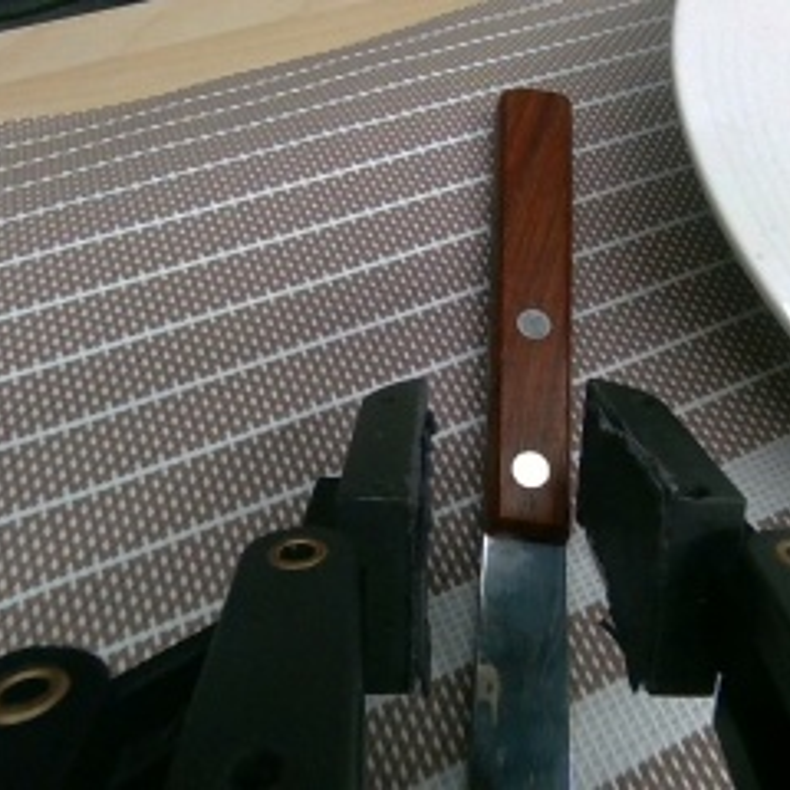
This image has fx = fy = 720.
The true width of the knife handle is 0.4 inches.
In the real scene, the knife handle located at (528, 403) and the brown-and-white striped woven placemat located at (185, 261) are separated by 3.0 inches, point to point.
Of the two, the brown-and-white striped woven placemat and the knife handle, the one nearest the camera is the knife handle.
